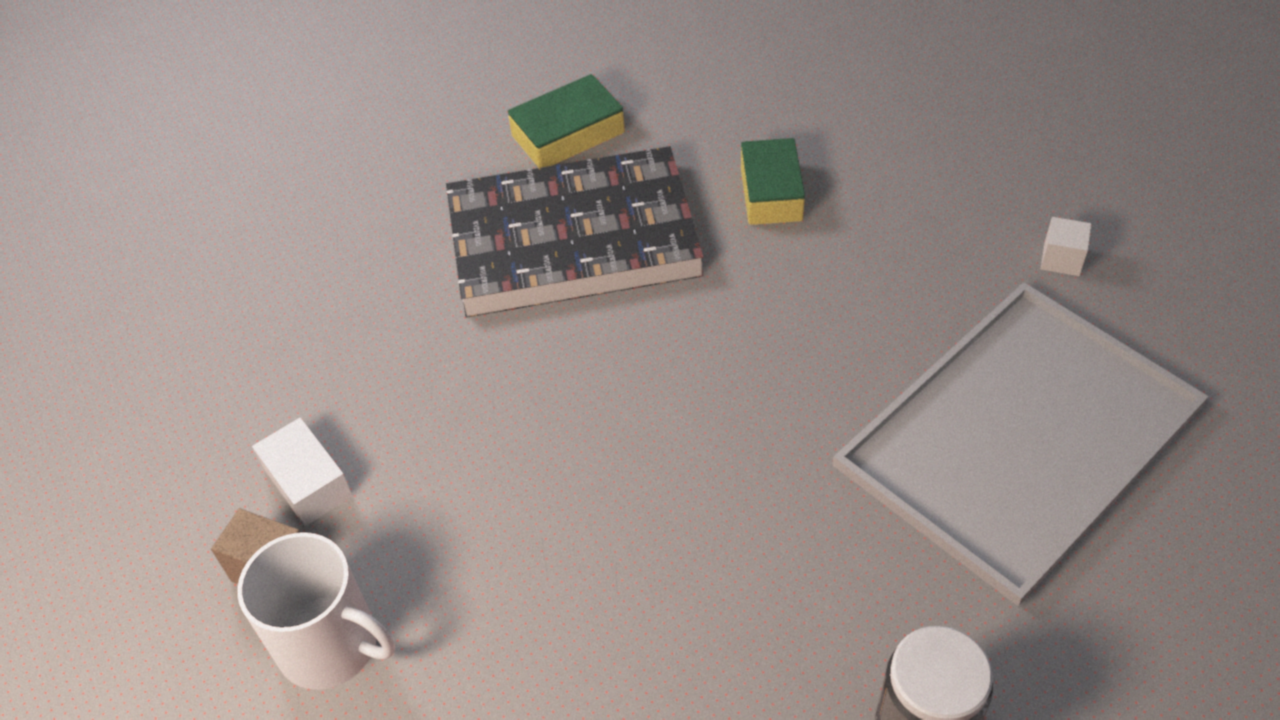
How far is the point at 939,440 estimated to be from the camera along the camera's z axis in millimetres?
1196

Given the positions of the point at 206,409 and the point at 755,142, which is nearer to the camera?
the point at 206,409

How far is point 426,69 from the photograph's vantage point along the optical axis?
1568 mm

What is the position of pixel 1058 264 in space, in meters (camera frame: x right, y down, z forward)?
(0.425, -0.097, 1.310)

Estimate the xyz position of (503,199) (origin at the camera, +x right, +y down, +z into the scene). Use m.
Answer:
(-0.146, -0.172, 1.381)

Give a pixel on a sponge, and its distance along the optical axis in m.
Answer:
(772,181), 1.364 m

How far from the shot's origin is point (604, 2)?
5.351 ft

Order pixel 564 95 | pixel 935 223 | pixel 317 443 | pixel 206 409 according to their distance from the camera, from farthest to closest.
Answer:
pixel 564 95, pixel 935 223, pixel 206 409, pixel 317 443

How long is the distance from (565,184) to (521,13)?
0.35 meters

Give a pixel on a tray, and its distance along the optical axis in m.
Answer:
(1019, 439), 1.192 m

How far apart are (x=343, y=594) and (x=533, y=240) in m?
0.47

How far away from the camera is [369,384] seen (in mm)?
1274

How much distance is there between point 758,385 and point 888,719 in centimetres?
37.4

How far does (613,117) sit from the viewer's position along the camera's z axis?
1.45 metres

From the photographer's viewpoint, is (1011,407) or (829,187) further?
(829,187)

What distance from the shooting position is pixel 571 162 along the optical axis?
1411 millimetres

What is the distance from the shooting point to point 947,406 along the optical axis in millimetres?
1219

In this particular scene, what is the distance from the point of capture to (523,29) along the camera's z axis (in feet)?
5.27

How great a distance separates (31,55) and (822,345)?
3.524 ft
